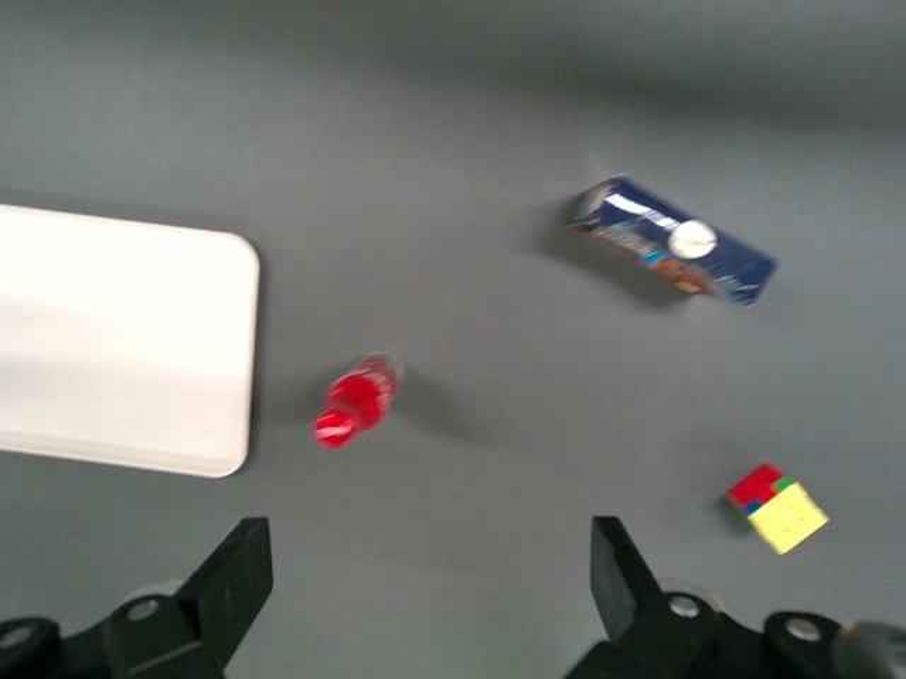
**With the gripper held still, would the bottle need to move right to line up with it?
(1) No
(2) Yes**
(2)

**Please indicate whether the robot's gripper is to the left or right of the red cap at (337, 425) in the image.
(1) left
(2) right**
(2)

